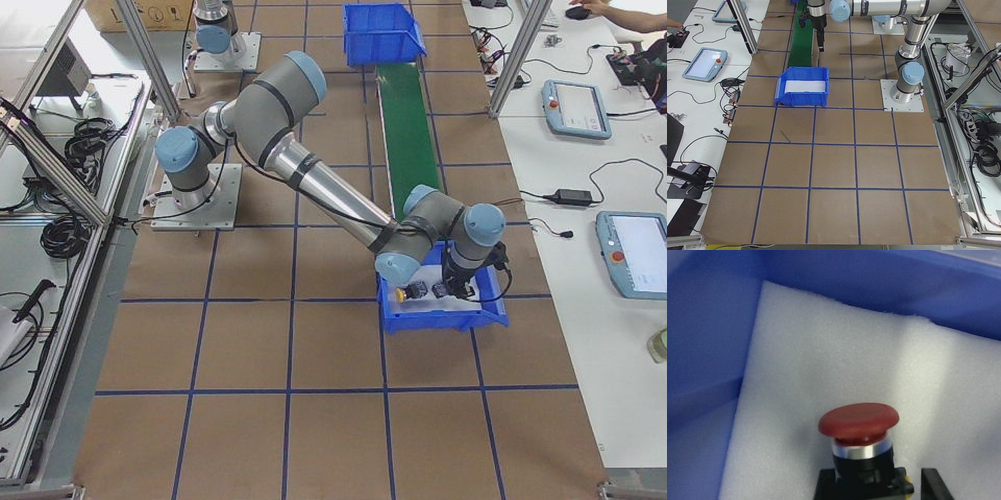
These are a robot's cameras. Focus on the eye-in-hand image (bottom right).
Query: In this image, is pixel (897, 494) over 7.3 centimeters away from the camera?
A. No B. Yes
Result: B. Yes
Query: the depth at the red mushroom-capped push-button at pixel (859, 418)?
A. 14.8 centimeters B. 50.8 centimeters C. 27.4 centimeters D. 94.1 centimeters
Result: A. 14.8 centimeters
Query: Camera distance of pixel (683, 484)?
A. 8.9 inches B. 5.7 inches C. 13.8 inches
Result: B. 5.7 inches
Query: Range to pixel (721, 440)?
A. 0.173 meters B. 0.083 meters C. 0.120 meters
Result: A. 0.173 meters
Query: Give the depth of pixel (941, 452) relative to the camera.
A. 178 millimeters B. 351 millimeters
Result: A. 178 millimeters
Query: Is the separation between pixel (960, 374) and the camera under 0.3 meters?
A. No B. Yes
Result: B. Yes
